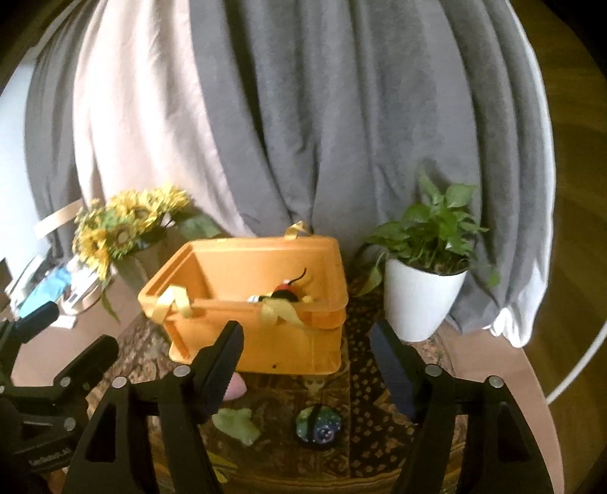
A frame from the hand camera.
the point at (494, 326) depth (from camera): 13.7 inches.
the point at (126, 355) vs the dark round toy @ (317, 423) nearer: The dark round toy @ (317, 423).
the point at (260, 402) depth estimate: 11.3 inches.
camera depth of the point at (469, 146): 10.7 inches.
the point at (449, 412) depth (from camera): 1.9 inches.
